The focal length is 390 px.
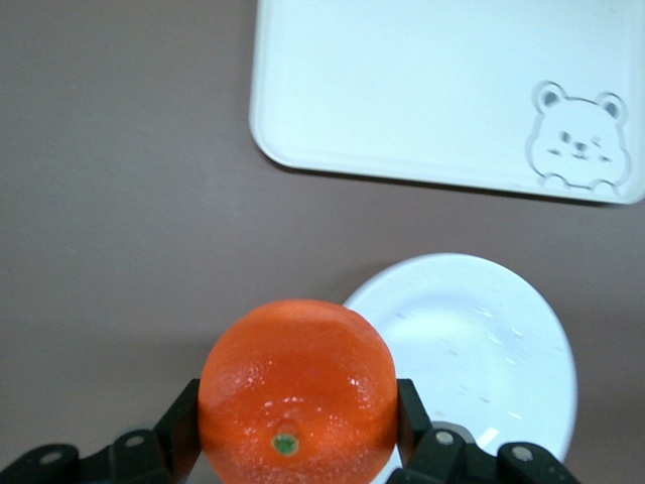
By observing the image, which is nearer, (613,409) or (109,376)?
(109,376)

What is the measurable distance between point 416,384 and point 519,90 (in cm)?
27.8

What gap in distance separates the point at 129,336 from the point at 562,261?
0.38 meters

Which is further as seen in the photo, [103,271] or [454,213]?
[454,213]

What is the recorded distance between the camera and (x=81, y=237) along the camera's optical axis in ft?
0.92

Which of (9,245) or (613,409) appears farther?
(613,409)

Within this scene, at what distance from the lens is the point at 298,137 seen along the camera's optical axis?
1.028 feet

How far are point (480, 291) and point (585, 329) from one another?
139 mm

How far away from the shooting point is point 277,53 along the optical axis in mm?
313

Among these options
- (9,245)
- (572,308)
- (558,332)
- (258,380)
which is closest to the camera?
(258,380)

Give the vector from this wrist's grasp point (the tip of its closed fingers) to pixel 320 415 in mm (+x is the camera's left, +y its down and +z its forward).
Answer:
(-9, -10, -45)

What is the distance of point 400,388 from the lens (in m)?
0.14

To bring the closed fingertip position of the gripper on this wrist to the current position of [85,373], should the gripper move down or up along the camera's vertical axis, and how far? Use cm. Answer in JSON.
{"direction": "down", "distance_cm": 2.9}

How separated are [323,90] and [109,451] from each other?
28.7 centimetres

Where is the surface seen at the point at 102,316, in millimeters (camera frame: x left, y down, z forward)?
(162, 51, 281)

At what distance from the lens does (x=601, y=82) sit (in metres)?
0.37

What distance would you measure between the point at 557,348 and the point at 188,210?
31.4cm

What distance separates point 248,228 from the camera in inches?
12.05

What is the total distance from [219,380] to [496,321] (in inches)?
10.40

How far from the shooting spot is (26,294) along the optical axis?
0.890 ft

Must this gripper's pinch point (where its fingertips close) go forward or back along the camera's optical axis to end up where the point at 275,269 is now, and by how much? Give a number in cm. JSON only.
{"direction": "forward", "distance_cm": 14.5}

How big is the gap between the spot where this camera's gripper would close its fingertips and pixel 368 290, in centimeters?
14.0

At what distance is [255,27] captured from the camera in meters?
0.31

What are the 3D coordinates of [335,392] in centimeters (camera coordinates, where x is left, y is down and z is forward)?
(-0.3, 4.6, 12.2)

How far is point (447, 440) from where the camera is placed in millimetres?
108

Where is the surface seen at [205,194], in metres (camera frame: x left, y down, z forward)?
(0.093, -0.040, 0.300)

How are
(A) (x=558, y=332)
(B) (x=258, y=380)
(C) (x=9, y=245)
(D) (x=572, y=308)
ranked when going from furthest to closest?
(D) (x=572, y=308), (A) (x=558, y=332), (C) (x=9, y=245), (B) (x=258, y=380)
